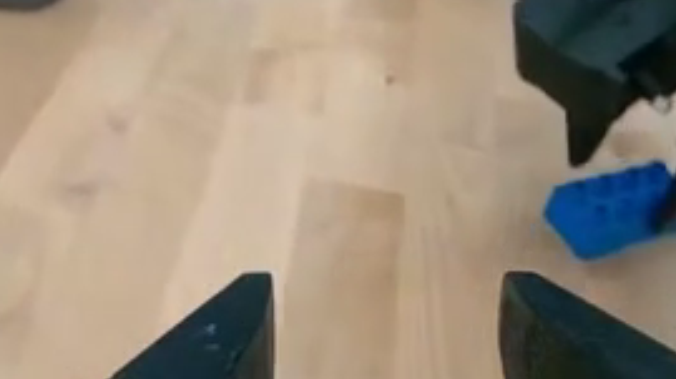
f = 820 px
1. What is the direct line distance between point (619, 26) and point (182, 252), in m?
Looks like 0.197 meters.
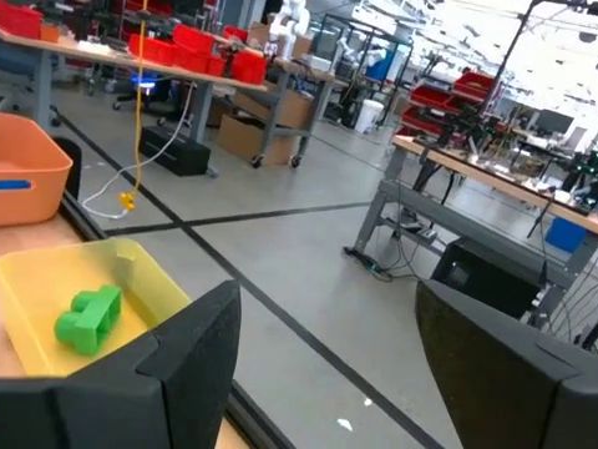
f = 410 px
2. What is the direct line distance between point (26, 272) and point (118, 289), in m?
Looks like 0.079 meters.
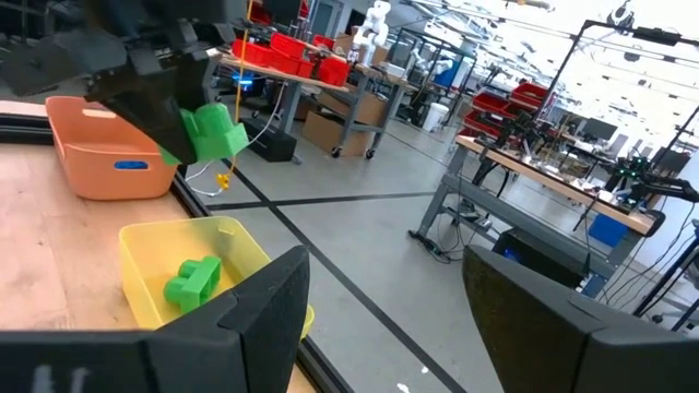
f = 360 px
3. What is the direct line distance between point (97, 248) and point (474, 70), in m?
Looks like 4.937 meters.
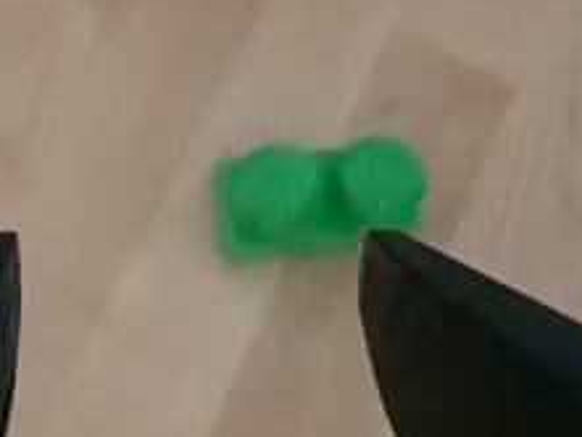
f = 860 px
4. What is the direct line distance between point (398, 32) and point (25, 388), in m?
Looks like 0.183 meters.
